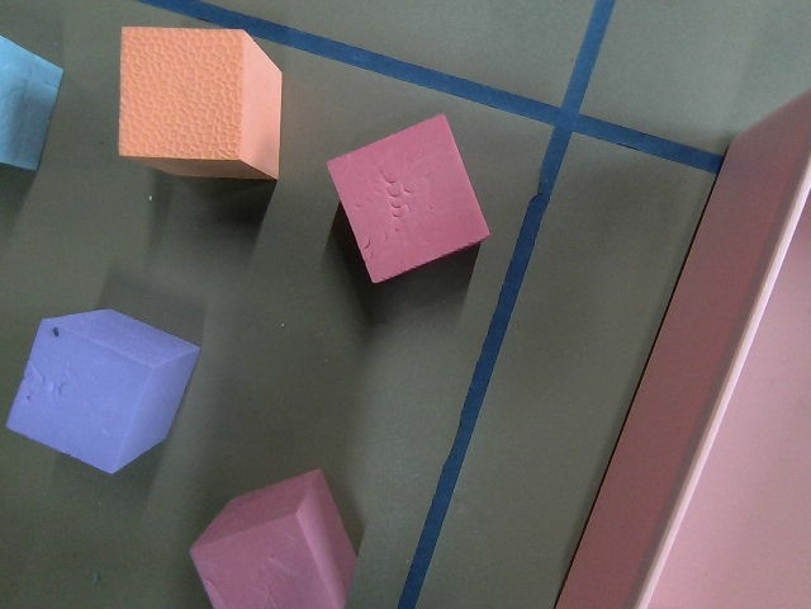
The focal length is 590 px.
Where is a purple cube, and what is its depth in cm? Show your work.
Position in the image: (103, 387)
Opposite edges: (30, 358), (173, 417)
Apparent size = sqrt((173 - 30)^2 + (417 - 358)^2) = 155 px
Real size ≈ 8.0 cm
Distance from the camera = focal length * real size / apparent size = 590 * 8.0 / 155 = 30.5 cm
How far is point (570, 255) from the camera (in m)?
0.327
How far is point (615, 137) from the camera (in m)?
0.321
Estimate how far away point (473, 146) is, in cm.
32.6
